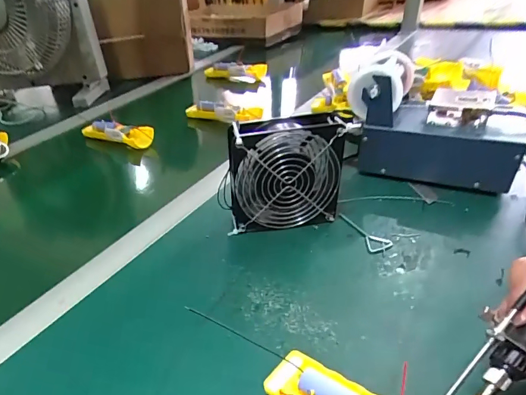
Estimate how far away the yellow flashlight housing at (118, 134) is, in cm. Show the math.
Opposite edges: (81, 129), (153, 139)
Physical size ≈ 13.6 cm
Size in pixels = √((153 − 81)² + (139 − 129)²) = 73 px
Focal length ≈ 400 px
Depth = focal length × physical size / size in pixels = 400 × 13.6 / 73 = 74.5 cm
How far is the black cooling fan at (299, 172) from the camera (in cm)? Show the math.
Opposite edges: (227, 172), (341, 172)
Physical size ≈ 13.0 cm
Size in pixels = 341 − 227 = 114 px
Depth = focal length × physical size / size in pixels = 400 × 13.0 / 114 = 45.6 cm
